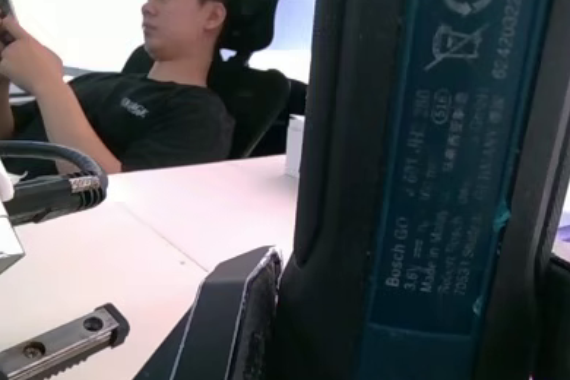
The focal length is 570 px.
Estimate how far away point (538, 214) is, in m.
0.068
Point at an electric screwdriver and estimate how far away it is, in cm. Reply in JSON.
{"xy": [464, 6], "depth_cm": 6.0}
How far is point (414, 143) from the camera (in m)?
0.064
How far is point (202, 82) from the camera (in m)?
1.092
